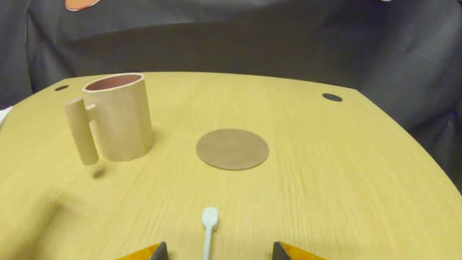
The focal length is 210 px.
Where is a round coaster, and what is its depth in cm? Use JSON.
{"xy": [229, 148], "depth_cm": 27.2}
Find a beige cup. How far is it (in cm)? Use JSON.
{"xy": [111, 107], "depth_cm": 19.4}
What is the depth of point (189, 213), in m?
0.181
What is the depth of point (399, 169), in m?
0.233
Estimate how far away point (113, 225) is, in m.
0.163
